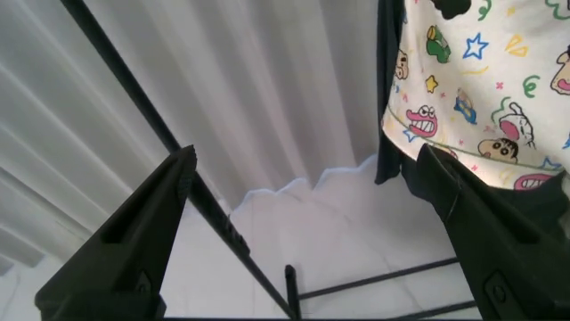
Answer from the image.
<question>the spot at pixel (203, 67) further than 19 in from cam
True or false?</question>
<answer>True</answer>
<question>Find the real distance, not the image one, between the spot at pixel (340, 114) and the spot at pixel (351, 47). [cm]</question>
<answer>27.8</answer>
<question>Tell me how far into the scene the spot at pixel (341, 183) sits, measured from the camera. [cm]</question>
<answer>139.0</answer>
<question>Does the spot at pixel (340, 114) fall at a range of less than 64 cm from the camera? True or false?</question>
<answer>False</answer>
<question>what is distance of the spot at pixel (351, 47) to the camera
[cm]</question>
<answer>102.4</answer>
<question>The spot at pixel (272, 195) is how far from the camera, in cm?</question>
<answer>147.1</answer>
